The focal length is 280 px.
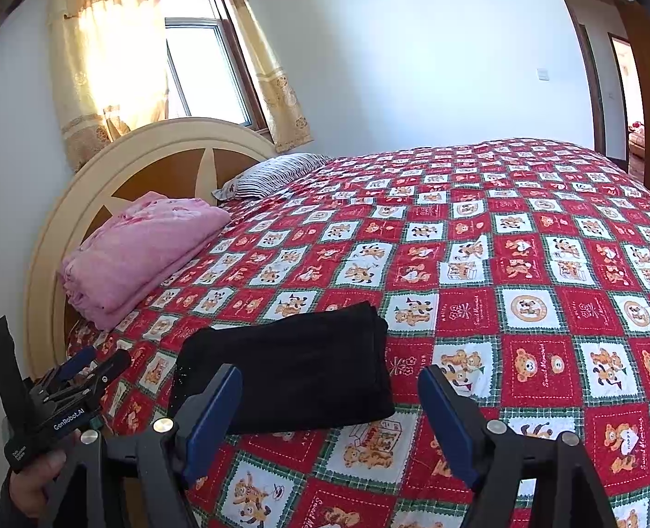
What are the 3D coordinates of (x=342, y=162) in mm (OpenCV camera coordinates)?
(93, -539, 1432)

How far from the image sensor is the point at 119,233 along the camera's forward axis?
0.68 meters

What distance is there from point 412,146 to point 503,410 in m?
2.31

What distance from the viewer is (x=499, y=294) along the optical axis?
33.9 cm

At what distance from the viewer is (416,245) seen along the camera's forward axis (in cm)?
52.3

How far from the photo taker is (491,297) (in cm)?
34.0

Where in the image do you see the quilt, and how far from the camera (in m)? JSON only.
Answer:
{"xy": [531, 270], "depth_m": 0.356}

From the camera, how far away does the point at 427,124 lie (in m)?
1.99

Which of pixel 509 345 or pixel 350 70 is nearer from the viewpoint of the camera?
pixel 509 345

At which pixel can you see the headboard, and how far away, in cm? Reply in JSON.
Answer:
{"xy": [163, 159], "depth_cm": 110.3}

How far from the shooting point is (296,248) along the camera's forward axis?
0.65 metres

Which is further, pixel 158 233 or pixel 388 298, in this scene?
pixel 158 233

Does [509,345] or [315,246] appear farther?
[315,246]

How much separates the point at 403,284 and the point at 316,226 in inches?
13.22

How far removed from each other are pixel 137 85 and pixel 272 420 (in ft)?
4.99

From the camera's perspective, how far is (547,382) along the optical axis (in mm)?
203

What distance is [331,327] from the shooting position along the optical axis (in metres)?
0.33

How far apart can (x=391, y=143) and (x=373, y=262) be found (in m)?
2.04

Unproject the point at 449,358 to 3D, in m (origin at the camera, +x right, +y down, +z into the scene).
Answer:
(0.141, 0.104, 0.285)
